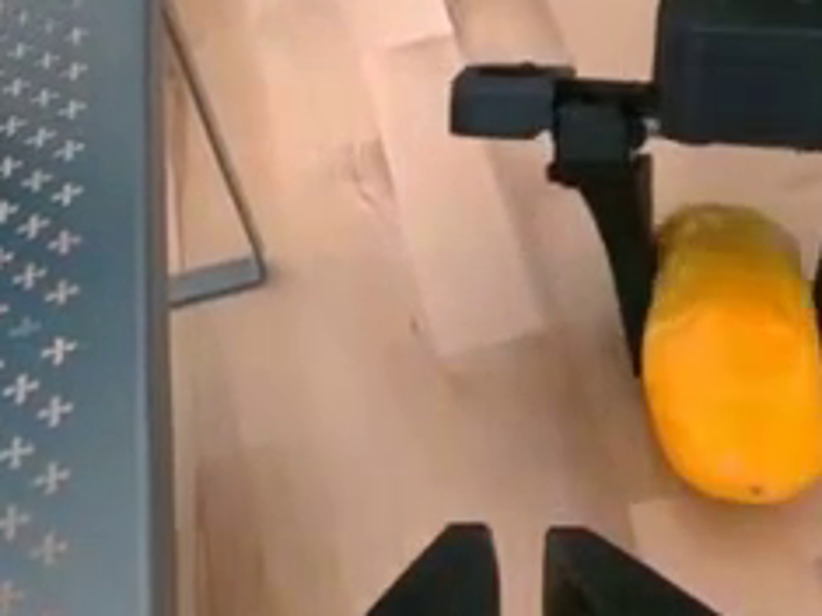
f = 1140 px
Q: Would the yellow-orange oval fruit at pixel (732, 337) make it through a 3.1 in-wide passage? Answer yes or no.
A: yes
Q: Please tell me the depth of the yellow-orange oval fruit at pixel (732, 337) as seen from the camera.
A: About 13.3 in.
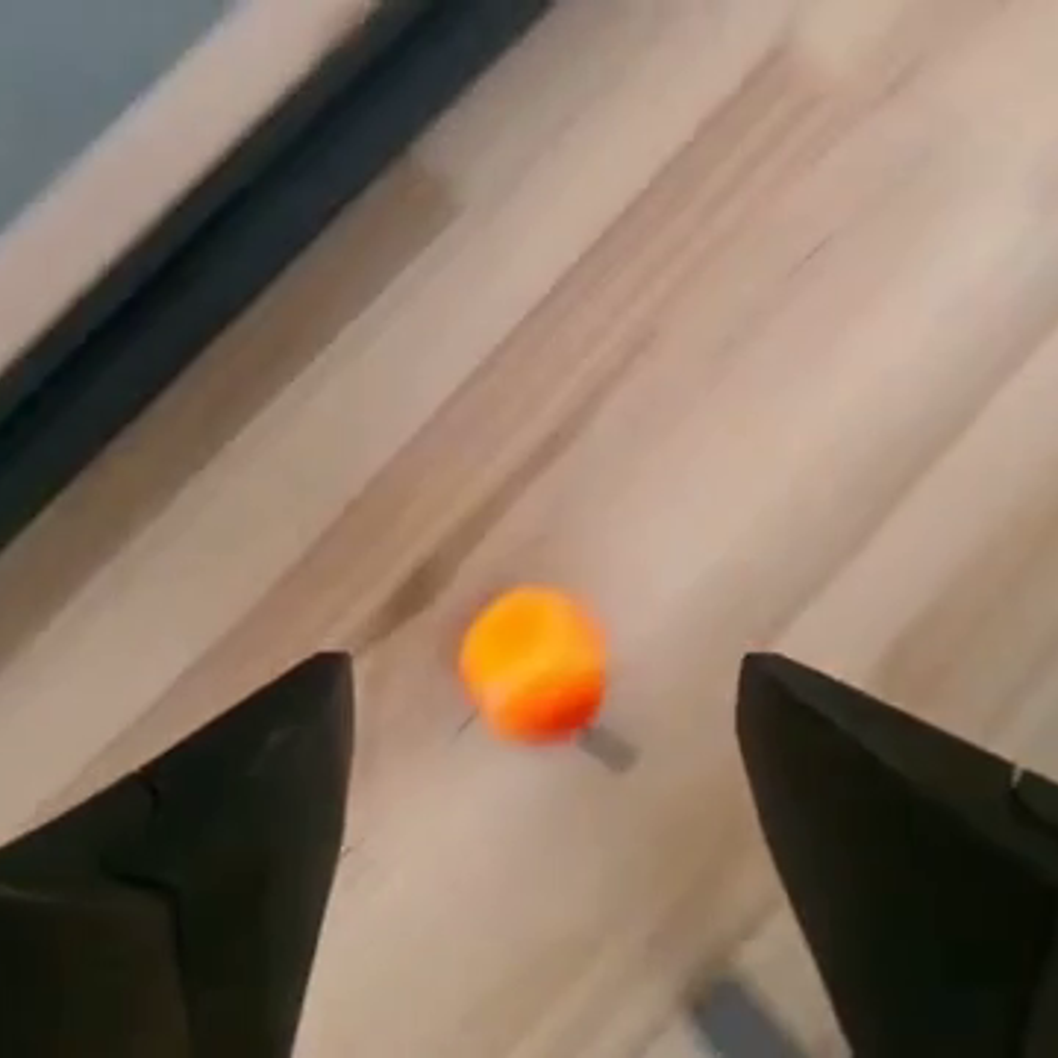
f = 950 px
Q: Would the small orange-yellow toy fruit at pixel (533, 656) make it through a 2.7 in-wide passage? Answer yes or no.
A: yes
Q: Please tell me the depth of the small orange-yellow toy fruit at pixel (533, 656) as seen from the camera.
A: About 7.1 in.
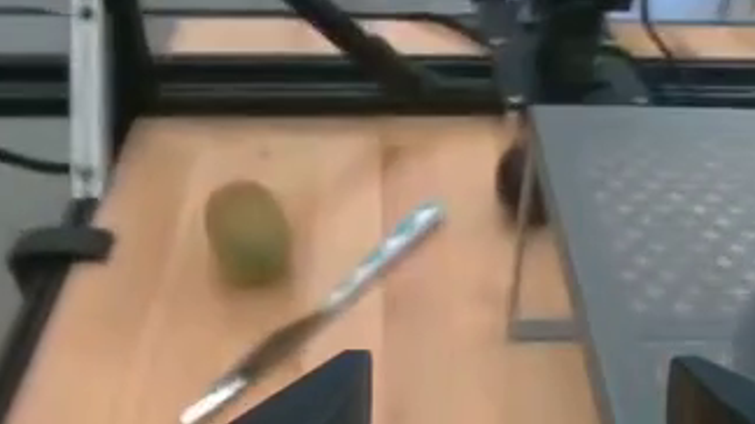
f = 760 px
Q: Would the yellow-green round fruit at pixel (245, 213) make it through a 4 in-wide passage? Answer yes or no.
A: yes
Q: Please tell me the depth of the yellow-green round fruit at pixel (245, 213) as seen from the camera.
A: About 18.3 in.
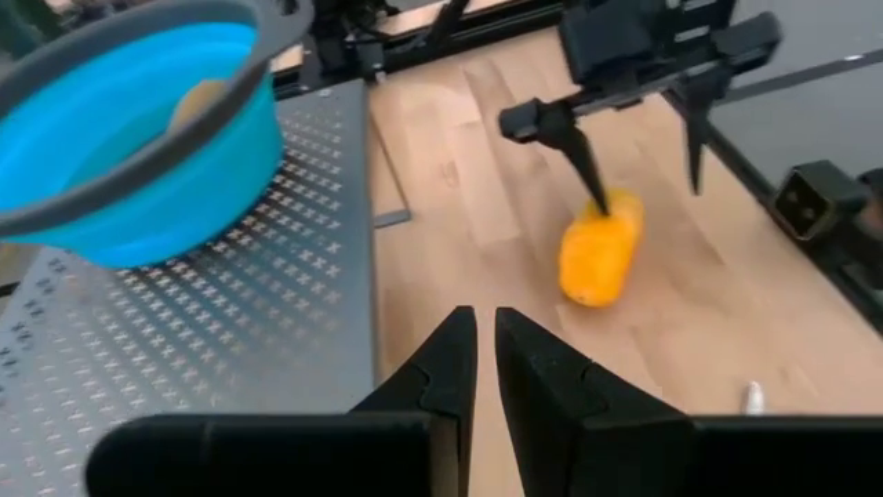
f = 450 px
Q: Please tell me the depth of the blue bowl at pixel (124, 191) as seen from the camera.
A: About 7.4 in.
